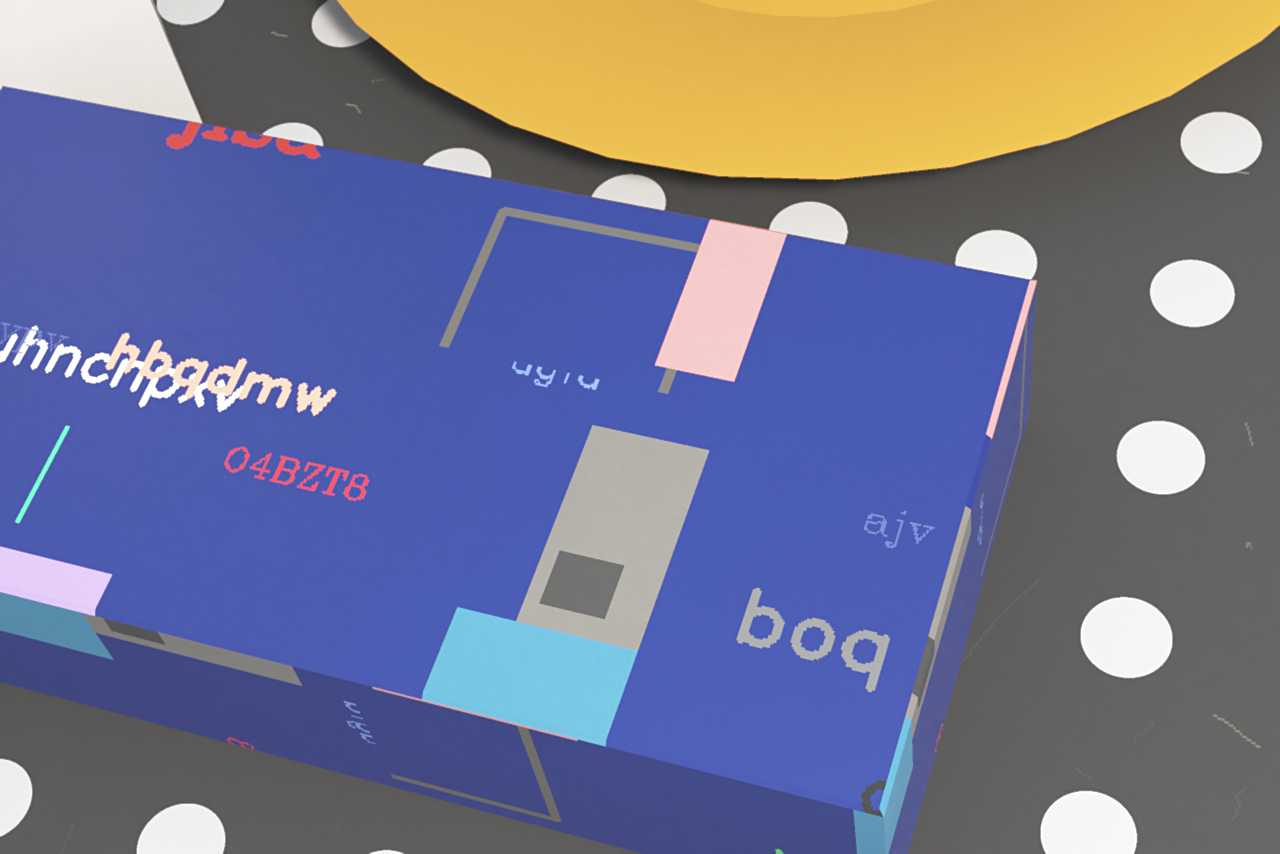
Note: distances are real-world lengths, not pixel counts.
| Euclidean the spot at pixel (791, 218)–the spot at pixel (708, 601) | 10.4 centimetres |
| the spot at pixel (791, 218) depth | 39.1 centimetres |
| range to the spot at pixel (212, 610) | 31.6 centimetres |
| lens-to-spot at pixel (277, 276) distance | 34.7 centimetres |
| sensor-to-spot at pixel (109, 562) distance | 32.3 centimetres |
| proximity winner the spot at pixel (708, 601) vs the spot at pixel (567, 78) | the spot at pixel (708, 601) |
